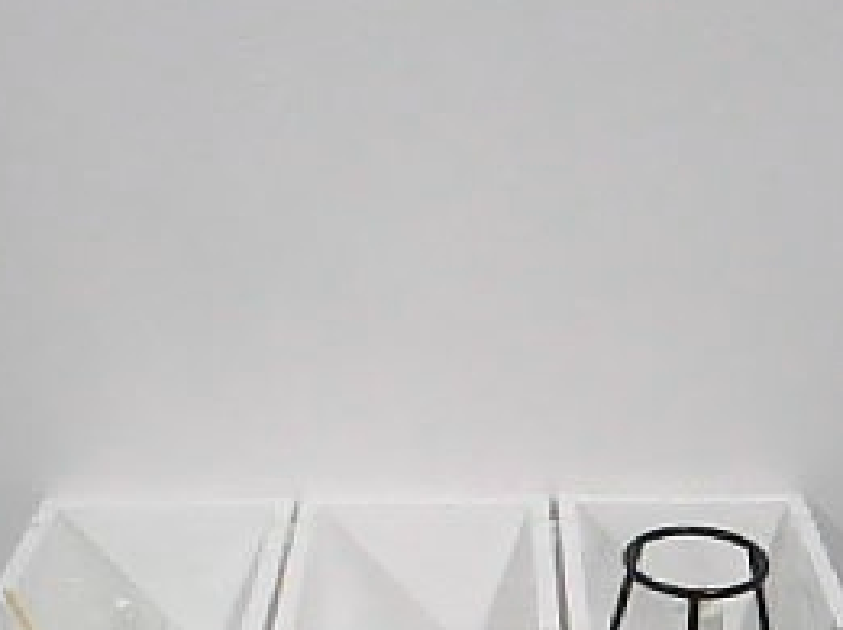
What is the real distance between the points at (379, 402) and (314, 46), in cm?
21.0
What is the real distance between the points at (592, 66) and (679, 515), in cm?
27.4
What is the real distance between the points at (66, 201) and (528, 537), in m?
0.335
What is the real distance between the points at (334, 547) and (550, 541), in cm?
13.8
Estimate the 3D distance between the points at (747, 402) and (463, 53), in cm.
26.7
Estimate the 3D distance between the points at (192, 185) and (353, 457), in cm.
18.7
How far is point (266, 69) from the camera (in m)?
0.877
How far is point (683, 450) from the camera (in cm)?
98.2
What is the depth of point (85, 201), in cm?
90.8
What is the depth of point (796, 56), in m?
0.886
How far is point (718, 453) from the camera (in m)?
0.982
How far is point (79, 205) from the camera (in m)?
0.909
